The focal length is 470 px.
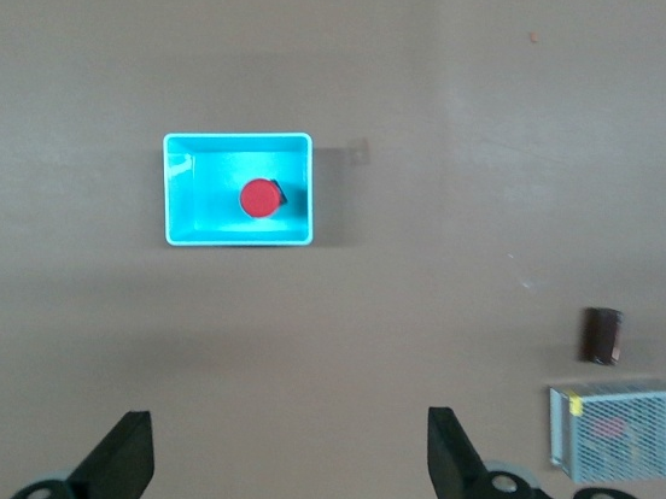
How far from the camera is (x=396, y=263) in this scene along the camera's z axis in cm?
53.7

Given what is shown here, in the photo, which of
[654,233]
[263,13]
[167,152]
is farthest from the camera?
[654,233]

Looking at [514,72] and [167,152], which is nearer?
[167,152]

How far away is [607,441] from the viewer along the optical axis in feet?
1.740

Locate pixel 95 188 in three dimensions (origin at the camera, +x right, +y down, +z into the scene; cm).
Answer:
(-26.9, -6.9, 52.1)

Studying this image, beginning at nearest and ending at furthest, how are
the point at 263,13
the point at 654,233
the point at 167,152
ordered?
1. the point at 167,152
2. the point at 263,13
3. the point at 654,233

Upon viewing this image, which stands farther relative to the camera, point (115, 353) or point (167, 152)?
point (115, 353)

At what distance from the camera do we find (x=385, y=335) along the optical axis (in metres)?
0.544

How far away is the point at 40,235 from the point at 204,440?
0.998 ft

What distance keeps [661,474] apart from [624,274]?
23.1 centimetres

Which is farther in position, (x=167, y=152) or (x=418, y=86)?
(x=418, y=86)

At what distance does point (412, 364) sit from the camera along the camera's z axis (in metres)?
0.548

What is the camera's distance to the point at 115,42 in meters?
0.507

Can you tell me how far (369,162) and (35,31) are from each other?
0.399m

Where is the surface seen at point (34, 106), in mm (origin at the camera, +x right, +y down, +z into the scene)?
(-335, -161, 511)

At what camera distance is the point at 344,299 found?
53.9 centimetres

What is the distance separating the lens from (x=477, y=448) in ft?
1.834

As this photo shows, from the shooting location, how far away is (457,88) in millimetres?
522

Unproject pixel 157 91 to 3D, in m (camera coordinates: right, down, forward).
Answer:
(-0.196, -0.177, 0.513)

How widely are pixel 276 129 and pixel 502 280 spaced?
1.015 feet

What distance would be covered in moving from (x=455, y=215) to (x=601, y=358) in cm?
23.2

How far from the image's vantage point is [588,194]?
536 mm

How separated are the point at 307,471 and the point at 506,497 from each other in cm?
50.6
